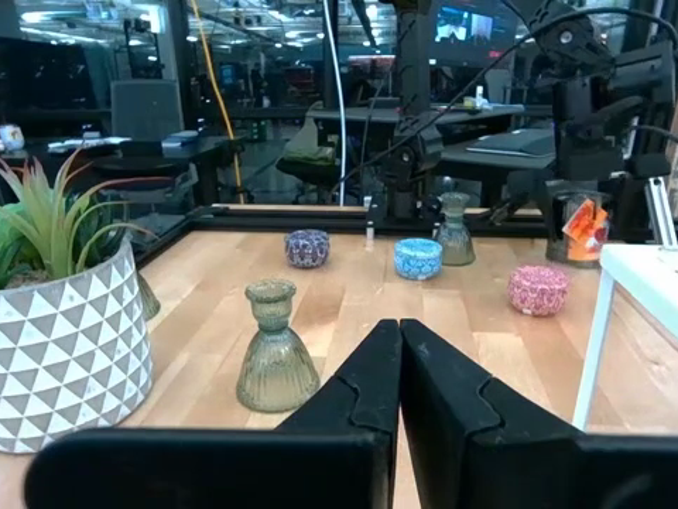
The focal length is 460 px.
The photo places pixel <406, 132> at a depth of 0.69 m.
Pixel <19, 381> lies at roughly 0.30 m from the camera.
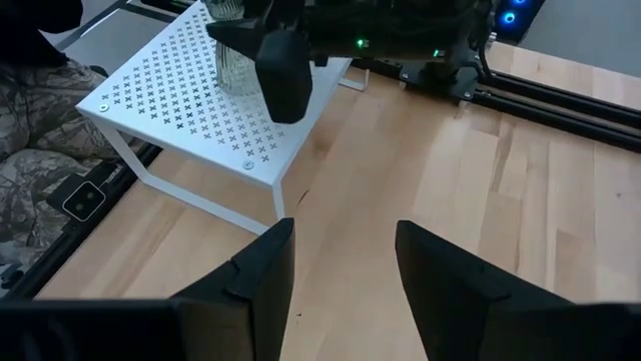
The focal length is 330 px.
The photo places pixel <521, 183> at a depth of 0.47 m.
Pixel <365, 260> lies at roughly 0.41 m from the camera.
